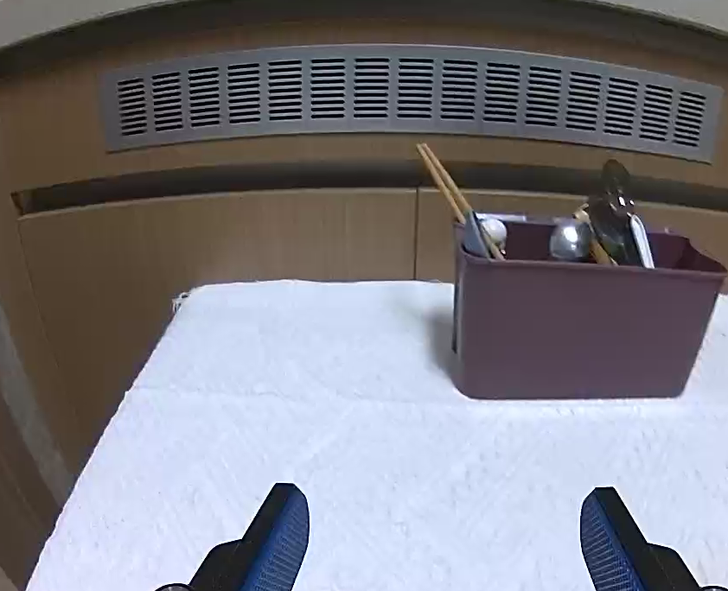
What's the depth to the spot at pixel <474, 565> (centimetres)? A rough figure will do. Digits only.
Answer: 23
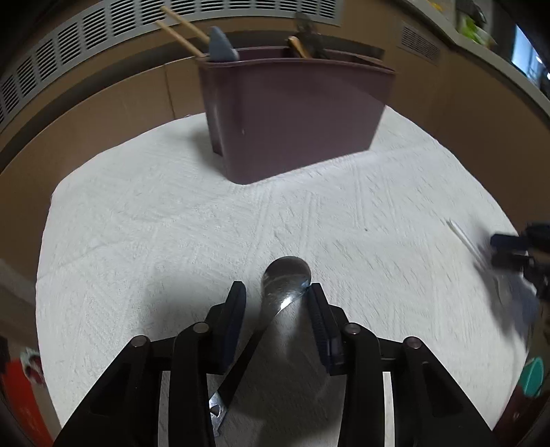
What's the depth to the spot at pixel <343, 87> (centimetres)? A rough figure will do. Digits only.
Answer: 14
